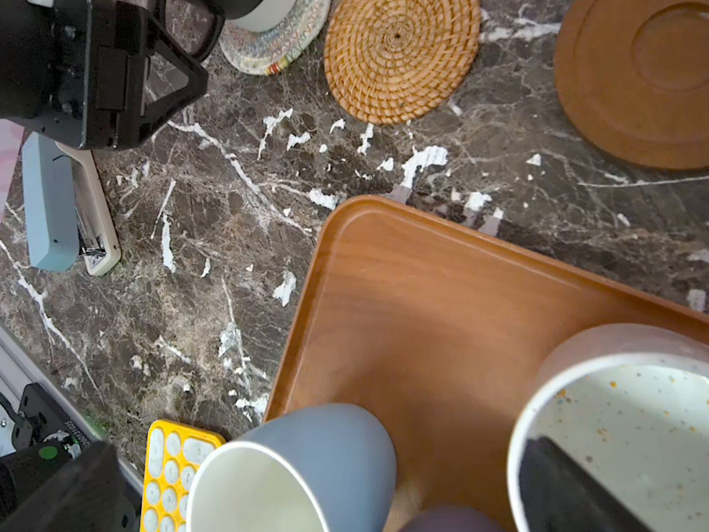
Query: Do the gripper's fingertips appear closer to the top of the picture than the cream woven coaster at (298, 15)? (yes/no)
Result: No.
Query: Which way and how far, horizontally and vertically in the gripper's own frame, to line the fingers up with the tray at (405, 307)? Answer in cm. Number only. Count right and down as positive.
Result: (+5.4, +8.4)
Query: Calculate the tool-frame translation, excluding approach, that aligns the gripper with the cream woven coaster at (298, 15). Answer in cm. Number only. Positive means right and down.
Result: (-1.5, -6.4)
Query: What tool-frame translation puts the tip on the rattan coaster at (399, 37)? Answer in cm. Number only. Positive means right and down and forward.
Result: (+5.2, -5.5, +24.3)
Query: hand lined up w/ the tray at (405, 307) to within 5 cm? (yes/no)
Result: No.
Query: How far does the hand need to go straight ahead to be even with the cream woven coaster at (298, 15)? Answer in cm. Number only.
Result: 29.1
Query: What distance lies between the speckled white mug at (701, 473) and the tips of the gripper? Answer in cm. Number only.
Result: 20.6
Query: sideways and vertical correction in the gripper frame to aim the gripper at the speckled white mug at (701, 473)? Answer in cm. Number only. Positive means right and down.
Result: (+17.0, +9.6)
